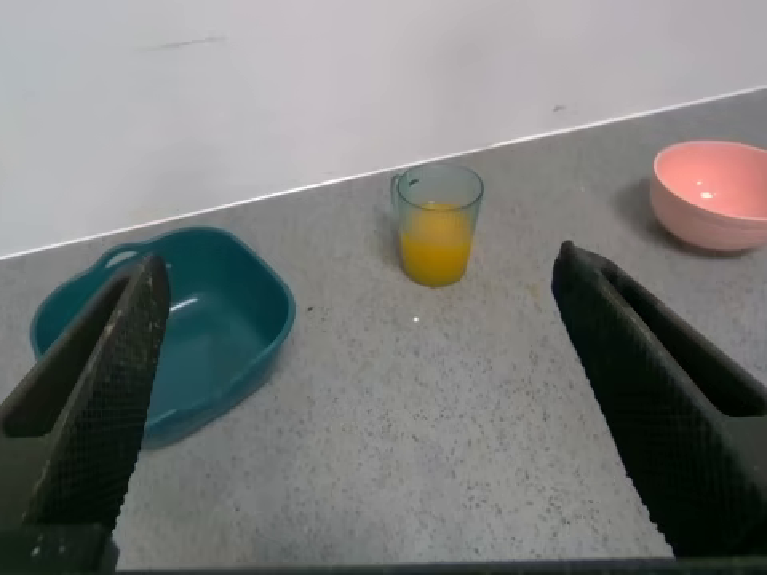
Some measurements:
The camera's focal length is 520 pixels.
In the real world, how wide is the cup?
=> The cup: about 7.6 cm.
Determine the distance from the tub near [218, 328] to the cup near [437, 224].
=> Around 24.9 cm, point to point.
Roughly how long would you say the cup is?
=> About 12.9 cm.
